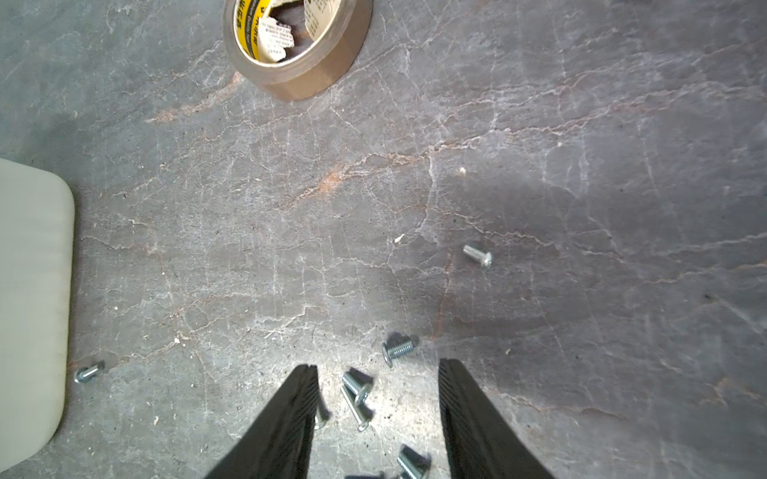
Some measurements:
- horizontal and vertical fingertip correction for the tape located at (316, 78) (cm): left by 3.9, up by 9.2
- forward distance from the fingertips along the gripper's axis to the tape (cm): 12.4
